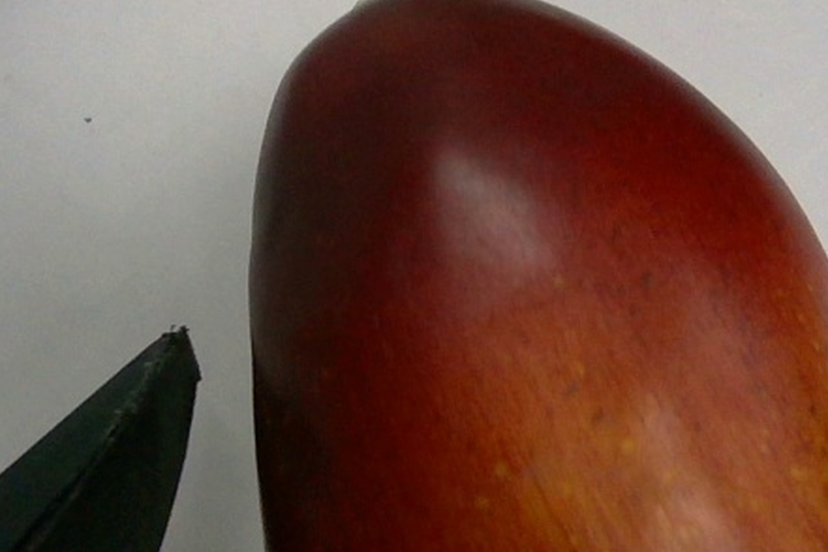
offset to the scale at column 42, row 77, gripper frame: 3.3 in to the left, 0.4 in up and 2.4 in forward
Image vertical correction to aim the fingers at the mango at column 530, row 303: Up
